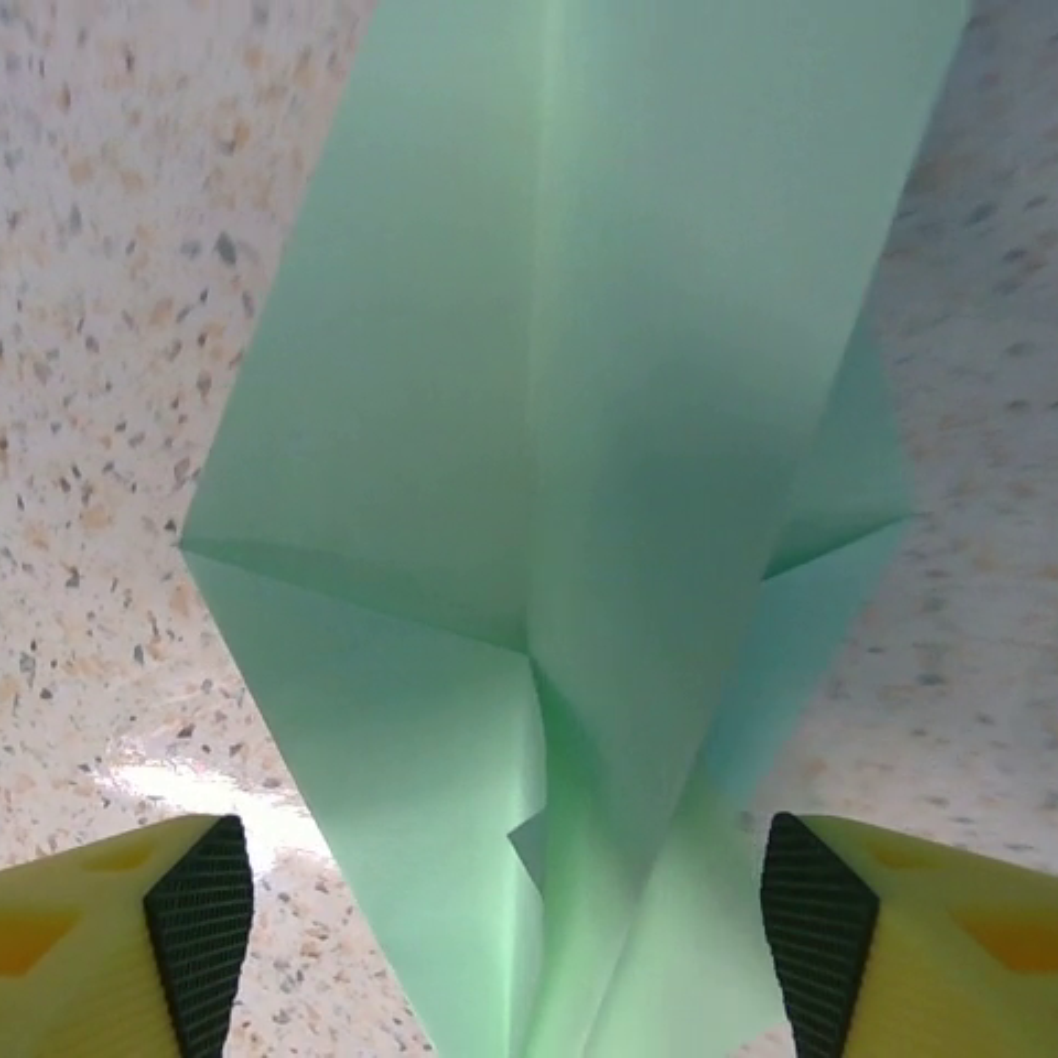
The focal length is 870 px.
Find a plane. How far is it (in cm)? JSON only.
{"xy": [600, 331], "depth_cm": 12.5}
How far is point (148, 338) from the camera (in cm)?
14.1
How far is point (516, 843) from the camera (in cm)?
13.8
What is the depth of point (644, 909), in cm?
13.4
